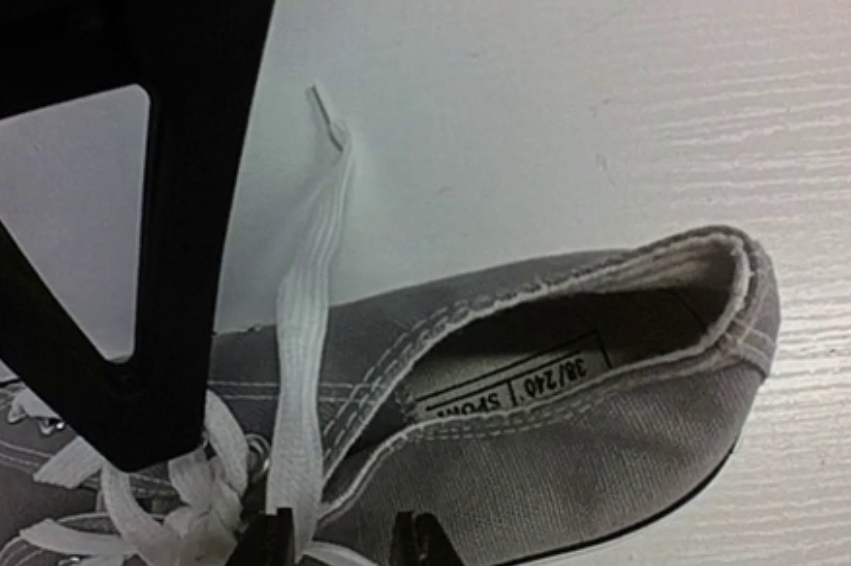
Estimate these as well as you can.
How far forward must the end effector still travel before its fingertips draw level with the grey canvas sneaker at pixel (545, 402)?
Roughly 2.8 cm.
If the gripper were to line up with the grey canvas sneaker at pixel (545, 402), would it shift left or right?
Right.
